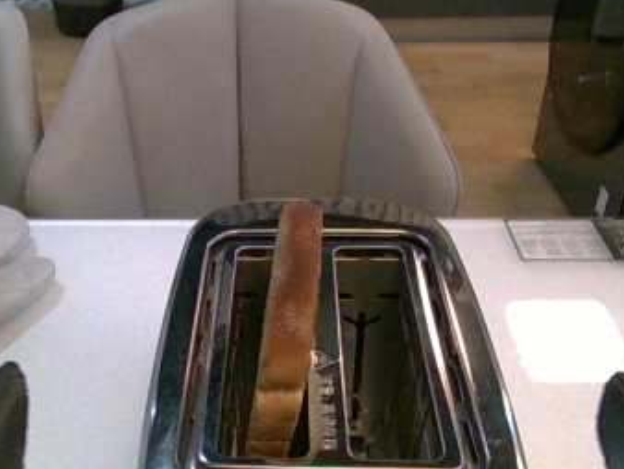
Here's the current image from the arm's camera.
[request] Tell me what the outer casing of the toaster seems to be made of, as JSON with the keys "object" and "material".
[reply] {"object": "toaster casing", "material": "shiny metal"}
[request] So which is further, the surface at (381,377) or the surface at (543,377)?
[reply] The surface at (543,377).
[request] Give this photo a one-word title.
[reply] Toasting
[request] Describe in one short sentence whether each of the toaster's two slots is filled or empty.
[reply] The left slot has a slice of bread sticking out of it, and the right slot is empty.
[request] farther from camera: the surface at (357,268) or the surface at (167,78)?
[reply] The surface at (167,78).
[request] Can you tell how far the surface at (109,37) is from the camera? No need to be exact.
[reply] 0.85 m.
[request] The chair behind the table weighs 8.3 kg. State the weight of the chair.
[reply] 8.3 kg
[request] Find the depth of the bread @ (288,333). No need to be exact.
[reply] 0.30 m.
